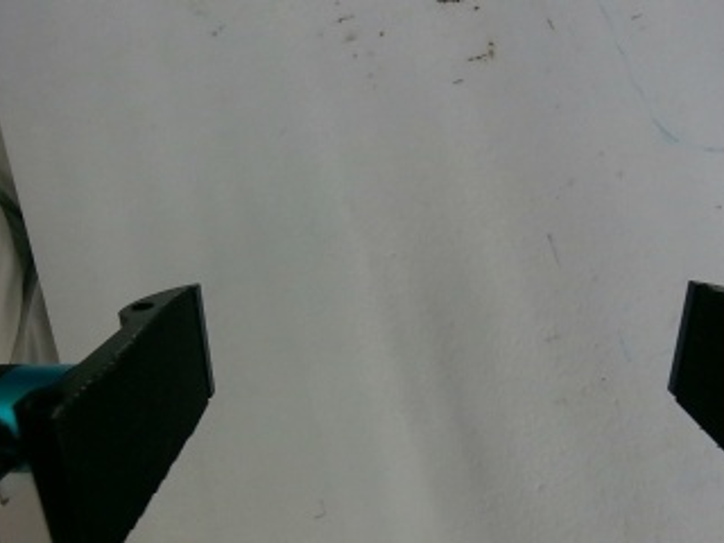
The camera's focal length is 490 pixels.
(1) what is distance of the bare white table cover at <417, 170> to the camera
In m, please. Number only.
Solution: 0.230
(2) Depth to the surface at <519, 186>, please. In m, please. Number only.
Solution: 0.223
(3) Identify whichever of the surface at <182, 374> and the surface at <419, 148> lies farther from the camera.
Solution: surface at <419, 148>
